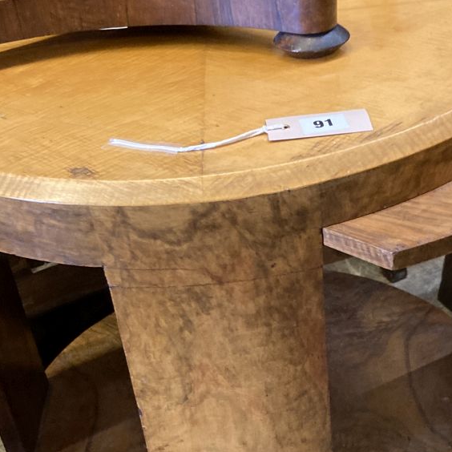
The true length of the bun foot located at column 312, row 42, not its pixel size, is 6.0 cm.
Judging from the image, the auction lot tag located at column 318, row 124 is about 7.6 cm long.
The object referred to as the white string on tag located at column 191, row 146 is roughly 12.7 cm long.
